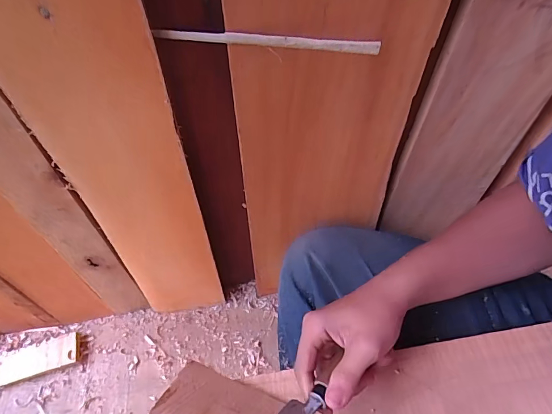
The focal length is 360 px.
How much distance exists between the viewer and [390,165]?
0.415 metres

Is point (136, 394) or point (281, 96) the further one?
point (136, 394)

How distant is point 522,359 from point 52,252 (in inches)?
20.36

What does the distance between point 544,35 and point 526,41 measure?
0.015 m

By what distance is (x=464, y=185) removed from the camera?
18.43 inches

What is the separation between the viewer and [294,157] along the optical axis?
0.394 m

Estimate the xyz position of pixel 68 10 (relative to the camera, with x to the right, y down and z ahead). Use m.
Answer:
(-0.135, -0.128, 0.228)

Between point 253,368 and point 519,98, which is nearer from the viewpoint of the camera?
point 519,98

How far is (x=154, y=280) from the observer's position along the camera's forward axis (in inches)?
19.94

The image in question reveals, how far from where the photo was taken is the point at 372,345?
0.982ft

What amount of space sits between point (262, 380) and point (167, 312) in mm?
266

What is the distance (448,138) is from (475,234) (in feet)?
0.356

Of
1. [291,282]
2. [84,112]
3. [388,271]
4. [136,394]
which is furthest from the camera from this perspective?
[136,394]

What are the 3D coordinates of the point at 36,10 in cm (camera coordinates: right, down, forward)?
(-15.6, -12.7, 22.7)

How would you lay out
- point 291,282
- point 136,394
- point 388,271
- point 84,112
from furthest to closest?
1. point 136,394
2. point 291,282
3. point 388,271
4. point 84,112

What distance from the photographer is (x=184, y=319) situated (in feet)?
1.905

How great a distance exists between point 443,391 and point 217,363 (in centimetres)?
31.5

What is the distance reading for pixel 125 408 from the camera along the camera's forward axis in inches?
19.76

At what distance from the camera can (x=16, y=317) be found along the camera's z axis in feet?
1.723

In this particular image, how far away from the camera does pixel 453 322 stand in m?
0.404

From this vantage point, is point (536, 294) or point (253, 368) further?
point (253, 368)

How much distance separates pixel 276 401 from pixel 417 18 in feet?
1.177

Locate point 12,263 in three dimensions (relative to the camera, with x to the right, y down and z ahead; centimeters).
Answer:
(-32.1, 6.9, 42.4)
